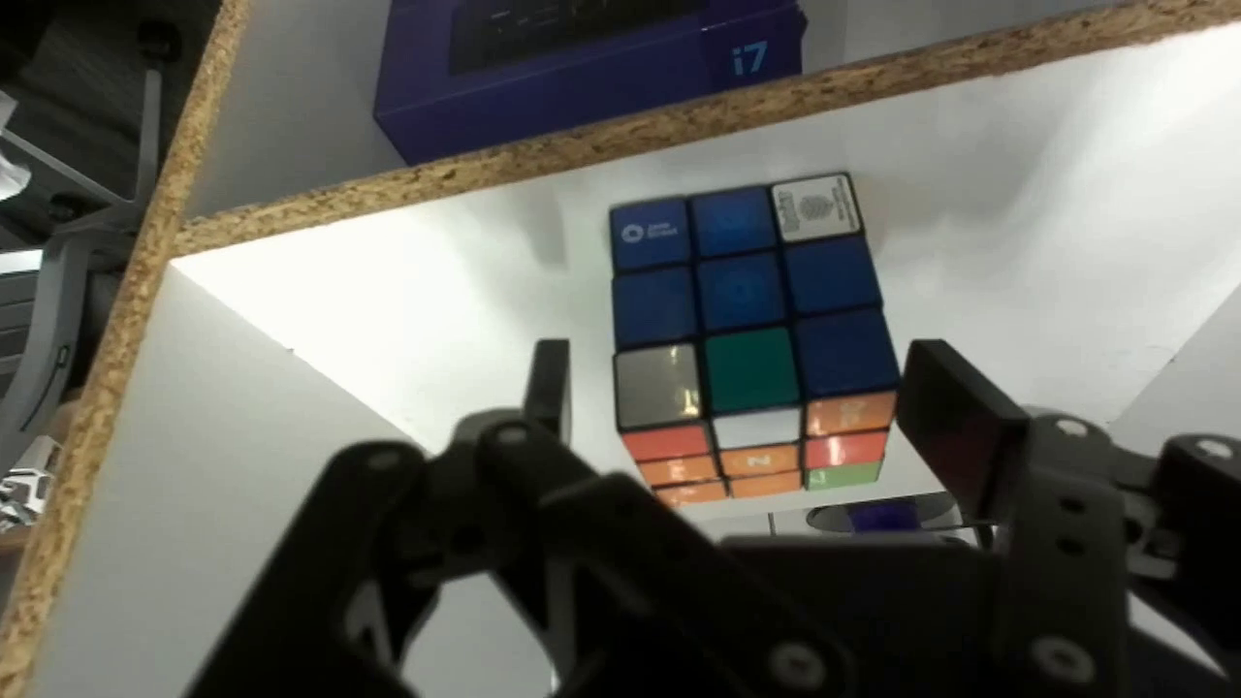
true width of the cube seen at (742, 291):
0.018 m
